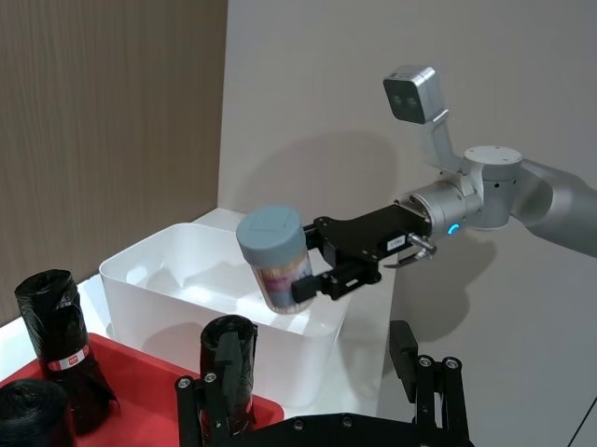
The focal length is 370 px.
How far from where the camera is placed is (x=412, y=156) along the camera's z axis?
819 mm

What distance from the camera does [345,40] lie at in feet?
2.582

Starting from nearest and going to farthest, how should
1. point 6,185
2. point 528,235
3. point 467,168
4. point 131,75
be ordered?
point 467,168 → point 6,185 → point 131,75 → point 528,235

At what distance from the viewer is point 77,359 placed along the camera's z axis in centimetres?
32.8

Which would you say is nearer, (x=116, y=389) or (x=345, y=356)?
(x=116, y=389)

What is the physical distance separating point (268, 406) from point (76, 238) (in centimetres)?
42.2

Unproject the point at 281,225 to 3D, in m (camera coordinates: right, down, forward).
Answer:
(-0.015, 0.006, 0.285)

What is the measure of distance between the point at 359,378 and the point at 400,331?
13.70 inches

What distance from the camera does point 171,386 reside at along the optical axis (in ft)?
1.193

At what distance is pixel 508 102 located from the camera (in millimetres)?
741

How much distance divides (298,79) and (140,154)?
1.278ft

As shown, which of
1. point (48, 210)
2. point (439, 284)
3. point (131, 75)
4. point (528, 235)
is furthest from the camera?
point (439, 284)

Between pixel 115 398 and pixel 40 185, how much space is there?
30.6 centimetres

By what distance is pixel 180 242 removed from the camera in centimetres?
59.2

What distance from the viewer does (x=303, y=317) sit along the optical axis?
0.575 meters

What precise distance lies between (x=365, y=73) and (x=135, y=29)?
1.498 ft

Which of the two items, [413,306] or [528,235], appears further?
[413,306]

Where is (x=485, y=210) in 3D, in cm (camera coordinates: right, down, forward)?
(19.9, -0.8, 39.3)

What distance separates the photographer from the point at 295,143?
882 millimetres

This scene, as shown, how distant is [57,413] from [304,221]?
29.50 inches

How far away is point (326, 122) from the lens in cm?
84.9

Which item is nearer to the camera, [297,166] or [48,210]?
[48,210]

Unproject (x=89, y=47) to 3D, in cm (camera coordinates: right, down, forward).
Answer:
(-30.0, -24.4, 51.7)
